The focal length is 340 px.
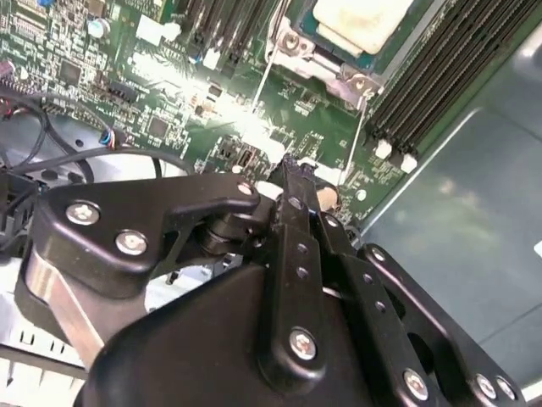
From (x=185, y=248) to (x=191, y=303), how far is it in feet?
0.133

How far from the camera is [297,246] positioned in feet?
0.305

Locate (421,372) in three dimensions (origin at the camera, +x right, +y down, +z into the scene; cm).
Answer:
(3.2, 3.6, 7.0)

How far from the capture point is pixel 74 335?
65 millimetres

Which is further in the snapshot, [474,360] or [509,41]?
[509,41]

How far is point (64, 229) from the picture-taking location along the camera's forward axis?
0.064 metres

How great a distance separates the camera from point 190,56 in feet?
0.589

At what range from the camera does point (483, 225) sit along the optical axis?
220mm

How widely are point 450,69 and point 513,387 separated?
16.9 cm

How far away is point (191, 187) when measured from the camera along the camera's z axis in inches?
3.96

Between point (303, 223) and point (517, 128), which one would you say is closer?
point (303, 223)

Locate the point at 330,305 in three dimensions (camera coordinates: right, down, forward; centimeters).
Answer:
(1.6, 2.7, 8.8)

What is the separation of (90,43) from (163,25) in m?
0.045

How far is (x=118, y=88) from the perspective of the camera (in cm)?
20.0

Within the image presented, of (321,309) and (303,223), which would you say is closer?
(321,309)

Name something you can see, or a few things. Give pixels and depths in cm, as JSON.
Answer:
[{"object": "silvery cpu cover", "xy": [326, 64], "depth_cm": 18.9}]

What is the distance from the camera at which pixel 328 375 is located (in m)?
0.066

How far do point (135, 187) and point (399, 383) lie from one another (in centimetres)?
7.4
